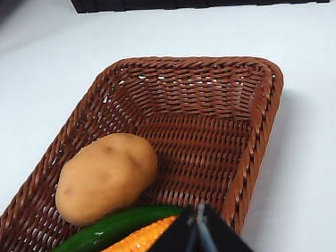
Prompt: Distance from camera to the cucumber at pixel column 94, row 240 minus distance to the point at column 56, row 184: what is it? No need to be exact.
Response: -0.06 meters

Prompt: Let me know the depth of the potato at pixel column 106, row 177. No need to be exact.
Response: 0.33 meters

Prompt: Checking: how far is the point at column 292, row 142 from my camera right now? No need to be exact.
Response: 0.39 meters

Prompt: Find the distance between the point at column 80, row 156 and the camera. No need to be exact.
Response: 0.35 meters

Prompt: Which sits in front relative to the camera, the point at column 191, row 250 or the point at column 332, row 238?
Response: the point at column 191, row 250

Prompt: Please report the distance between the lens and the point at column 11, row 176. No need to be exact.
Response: 0.49 meters

